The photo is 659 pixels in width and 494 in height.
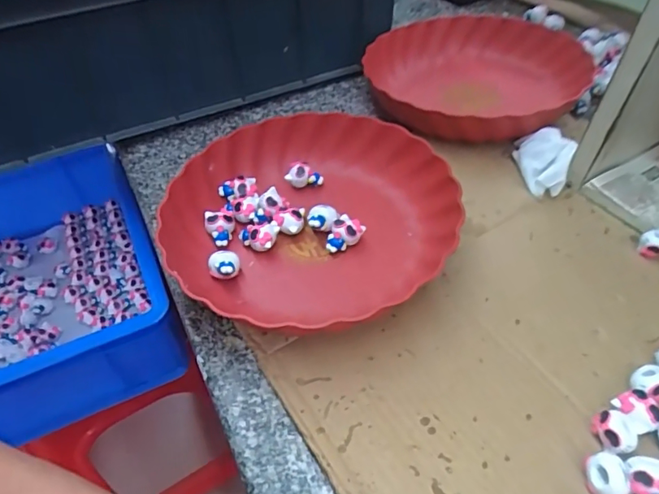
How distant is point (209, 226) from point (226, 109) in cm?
19.7

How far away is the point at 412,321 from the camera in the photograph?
0.39 m

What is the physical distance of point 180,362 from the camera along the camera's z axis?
0.65m

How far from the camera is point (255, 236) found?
423 mm

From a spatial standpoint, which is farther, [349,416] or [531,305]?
[531,305]

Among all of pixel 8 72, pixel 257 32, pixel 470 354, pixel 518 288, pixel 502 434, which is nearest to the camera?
pixel 502 434

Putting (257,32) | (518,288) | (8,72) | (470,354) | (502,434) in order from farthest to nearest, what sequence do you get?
(257,32) > (8,72) > (518,288) > (470,354) > (502,434)

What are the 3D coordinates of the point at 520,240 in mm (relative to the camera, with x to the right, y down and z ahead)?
(168, -6, 438)

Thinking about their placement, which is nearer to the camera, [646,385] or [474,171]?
[646,385]

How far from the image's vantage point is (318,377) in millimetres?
356

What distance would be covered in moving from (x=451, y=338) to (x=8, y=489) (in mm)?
291

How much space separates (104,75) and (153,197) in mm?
133

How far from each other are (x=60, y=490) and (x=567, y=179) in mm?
458

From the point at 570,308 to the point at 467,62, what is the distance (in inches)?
14.64

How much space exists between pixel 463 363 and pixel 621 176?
0.25m

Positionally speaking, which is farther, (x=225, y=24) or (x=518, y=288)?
(x=225, y=24)

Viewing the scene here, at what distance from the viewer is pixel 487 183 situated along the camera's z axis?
0.48 metres

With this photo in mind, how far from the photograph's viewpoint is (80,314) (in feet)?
2.30

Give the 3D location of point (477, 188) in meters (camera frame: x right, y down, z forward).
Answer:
(0.142, -0.056, 0.476)

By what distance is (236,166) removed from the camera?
48.3cm

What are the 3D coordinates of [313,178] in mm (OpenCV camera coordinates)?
(-16, -66, 477)

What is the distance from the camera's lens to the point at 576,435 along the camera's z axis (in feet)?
1.06

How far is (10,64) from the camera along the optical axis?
461 millimetres
